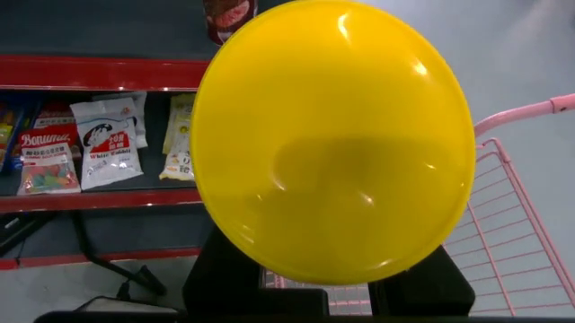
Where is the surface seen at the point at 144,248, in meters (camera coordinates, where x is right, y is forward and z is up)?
(-0.484, 1.036, -0.276)

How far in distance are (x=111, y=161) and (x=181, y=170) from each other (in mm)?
163

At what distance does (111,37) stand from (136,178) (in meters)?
0.422

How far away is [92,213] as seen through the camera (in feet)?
3.479

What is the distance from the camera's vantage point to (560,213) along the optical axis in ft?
4.549

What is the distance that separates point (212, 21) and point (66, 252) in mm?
1037

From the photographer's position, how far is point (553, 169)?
58.23 inches

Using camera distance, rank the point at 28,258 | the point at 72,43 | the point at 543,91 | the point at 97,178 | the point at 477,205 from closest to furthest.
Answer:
the point at 72,43, the point at 97,178, the point at 28,258, the point at 477,205, the point at 543,91

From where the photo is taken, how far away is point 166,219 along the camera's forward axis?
1.072 meters

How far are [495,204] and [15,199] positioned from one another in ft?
5.593

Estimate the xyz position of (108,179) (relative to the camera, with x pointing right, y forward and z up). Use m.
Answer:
(-0.420, 0.712, -0.026)

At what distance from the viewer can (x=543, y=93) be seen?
170.1 cm

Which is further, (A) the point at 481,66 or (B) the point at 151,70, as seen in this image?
(A) the point at 481,66

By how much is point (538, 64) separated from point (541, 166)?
74.0 cm

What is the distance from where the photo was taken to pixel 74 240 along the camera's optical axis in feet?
3.375

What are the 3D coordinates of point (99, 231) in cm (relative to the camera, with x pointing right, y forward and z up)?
(-64.4, 104.3, -22.0)

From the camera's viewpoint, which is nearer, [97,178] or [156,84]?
[156,84]

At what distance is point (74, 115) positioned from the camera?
71.9cm

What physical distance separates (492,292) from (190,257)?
119.9 centimetres

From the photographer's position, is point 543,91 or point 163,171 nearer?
point 163,171

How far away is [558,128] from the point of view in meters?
1.574

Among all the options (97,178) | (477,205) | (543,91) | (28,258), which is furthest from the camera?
(543,91)

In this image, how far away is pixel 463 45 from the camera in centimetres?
179.4
